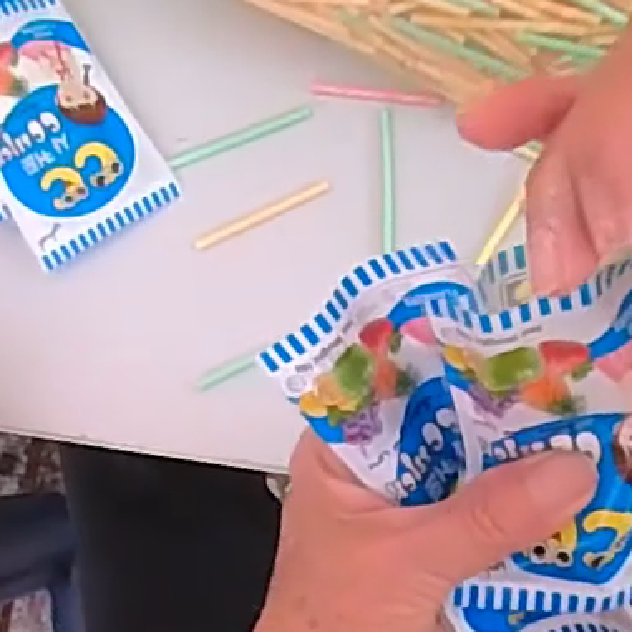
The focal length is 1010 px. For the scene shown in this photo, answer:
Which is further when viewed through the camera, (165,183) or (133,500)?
(133,500)

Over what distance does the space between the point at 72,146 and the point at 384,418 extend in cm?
21.5

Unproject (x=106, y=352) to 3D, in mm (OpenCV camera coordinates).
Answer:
(-85, 15, 408)

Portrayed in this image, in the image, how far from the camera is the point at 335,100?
0.427 meters

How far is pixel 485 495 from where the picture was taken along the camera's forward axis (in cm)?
25.1

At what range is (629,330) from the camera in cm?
22.5

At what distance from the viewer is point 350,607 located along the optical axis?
0.828ft

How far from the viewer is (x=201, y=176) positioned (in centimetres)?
42.7

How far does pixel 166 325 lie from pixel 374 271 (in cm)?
17.3

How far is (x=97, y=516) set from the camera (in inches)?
23.32

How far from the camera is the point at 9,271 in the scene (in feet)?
1.354

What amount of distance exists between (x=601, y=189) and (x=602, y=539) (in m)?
0.103

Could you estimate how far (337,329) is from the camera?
252 mm

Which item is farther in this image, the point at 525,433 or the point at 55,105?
the point at 55,105

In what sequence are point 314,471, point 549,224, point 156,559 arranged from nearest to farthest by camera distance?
1. point 549,224
2. point 314,471
3. point 156,559

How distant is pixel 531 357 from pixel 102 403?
0.221 meters

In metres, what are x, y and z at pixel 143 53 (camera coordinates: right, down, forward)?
(-0.074, -0.112, 0.439)

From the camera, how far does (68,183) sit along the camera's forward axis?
0.414 meters

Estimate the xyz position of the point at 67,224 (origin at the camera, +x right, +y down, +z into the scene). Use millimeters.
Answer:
(-103, -37, 415)

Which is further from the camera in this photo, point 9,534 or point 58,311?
point 9,534

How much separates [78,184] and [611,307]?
0.843ft

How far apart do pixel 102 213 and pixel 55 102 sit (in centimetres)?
4.8

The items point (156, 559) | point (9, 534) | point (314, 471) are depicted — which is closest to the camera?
point (314, 471)
